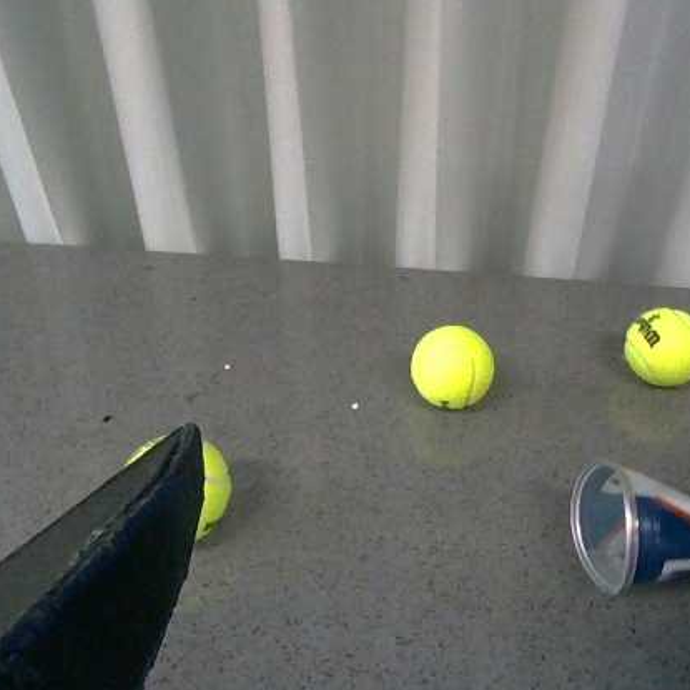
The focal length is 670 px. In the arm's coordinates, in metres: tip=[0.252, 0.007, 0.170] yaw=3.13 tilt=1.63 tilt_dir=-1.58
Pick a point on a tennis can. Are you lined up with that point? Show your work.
Tennis can: at (652, 524)
Going straight down, the gripper lands: below the image
Error right in the image ≈ 0.126 m
Error up in the image ≈ 0.183 m
Image right, in the arm's axes = (cos(yaw), sin(yaw)) = (cos(3.13), sin(3.13)) = (-1.000, 0.012)
Image up, in the arm's axes = (-sin(yaw), cos(yaw)) = (-0.012, -1.000)
Move = error right · image right + error up · image up = 0.126 · (-1.000, 0.012) + 0.183 · (-0.012, -1.000) = (-0.128, -0.181) m
New position = tip + move = (0.252, 0.007) + (-0.128, -0.181) = (0.124, -0.174) m
Length of the move = √((-0.128)² + (-0.181)²) = 0.222 m
Lined up (within 0.02 m)? 0.222 ≥ 0.02, so no
